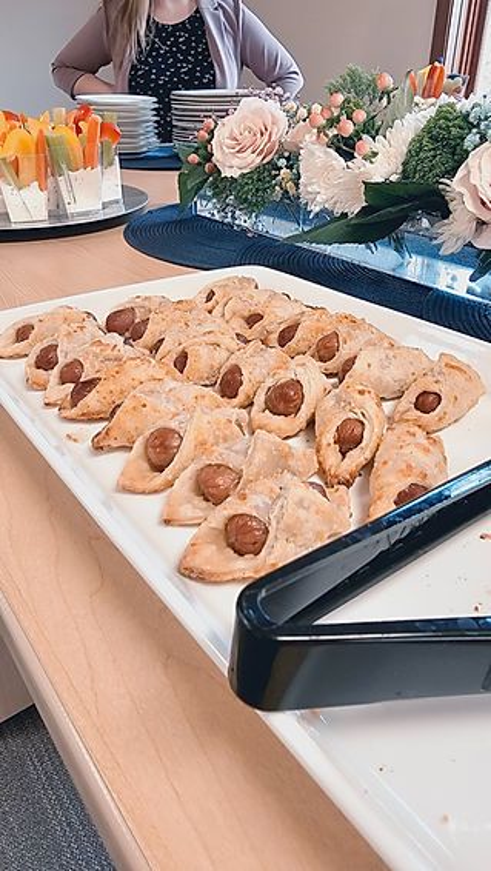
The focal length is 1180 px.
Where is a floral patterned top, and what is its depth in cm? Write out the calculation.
Position in the image: (173, 65)
Endpoints: (159, 137), (196, 10)
Apparent size = √((196 - 159)² + (137 - 10)²) = 132 px
Actual size ≈ 28.3 cm
Depth = focal length · actual size / apparent size = 1180 · 28.3 / 132 = 253.0 cm
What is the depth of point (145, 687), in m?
0.91
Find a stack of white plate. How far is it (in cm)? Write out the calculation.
Position in the image: (128, 119)
Endpoints: (82, 94), (159, 143)
Apparent size = √((159 - 82)² + (143 - 94)²) = 91 px
Actual size ≈ 15.2 cm
Depth = focal length · actual size / apparent size = 1180 · 15.2 / 91 = 197.1 cm
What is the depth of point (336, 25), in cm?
295.1
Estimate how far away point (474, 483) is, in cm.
92.7
